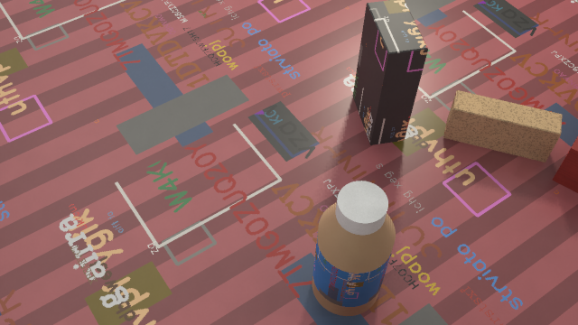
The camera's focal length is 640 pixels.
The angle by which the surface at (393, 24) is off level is 0°.
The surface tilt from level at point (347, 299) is 90°.
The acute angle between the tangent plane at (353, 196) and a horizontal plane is 0°.
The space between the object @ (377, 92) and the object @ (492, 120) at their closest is 3 centimetres.
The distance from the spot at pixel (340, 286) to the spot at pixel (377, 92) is 16 centimetres.
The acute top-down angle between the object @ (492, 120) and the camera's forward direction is 75°.
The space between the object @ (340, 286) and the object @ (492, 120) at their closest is 14 centimetres.
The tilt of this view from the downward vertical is 37°.
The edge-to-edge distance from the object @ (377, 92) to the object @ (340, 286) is 11 centimetres.
